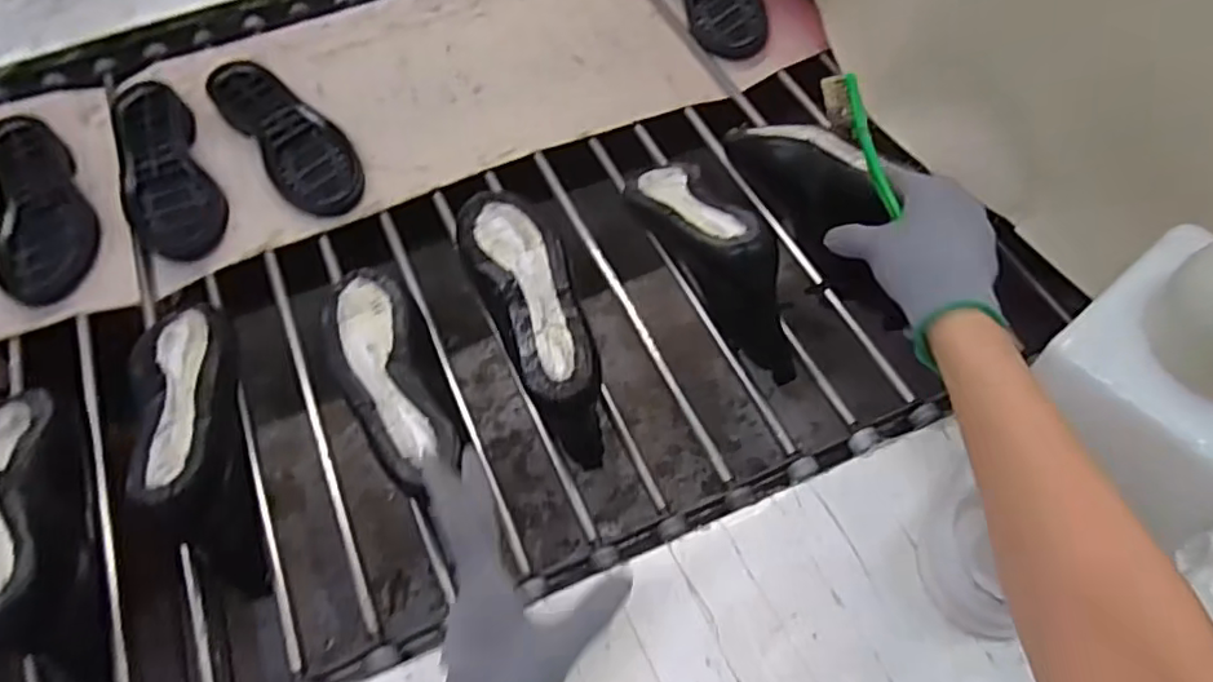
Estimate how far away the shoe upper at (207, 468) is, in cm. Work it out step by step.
Edges: (199, 302), (247, 597)
Physical span ~ 23.9 cm
Span in pixels = sqrt((247 - 199)**2 + (597 - 302)**2) = 299 px
Focal length ~ 730 px
Distance from the camera = focal length * physical span / span in pixels = 730 * 23.9 / 299 = 58.4 cm
